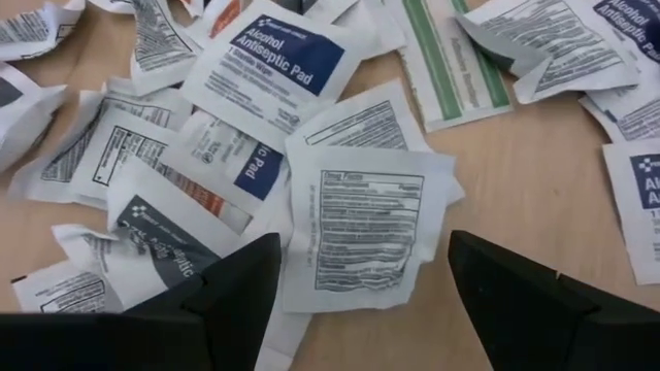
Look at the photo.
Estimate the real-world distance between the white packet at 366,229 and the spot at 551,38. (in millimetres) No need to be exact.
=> 99 millimetres.
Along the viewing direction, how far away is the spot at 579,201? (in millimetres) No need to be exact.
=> 119 millimetres.
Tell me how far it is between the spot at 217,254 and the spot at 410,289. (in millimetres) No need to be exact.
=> 68 millimetres.
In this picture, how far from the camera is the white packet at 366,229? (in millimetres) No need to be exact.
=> 114 millimetres.
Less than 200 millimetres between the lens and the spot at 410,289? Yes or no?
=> Yes.
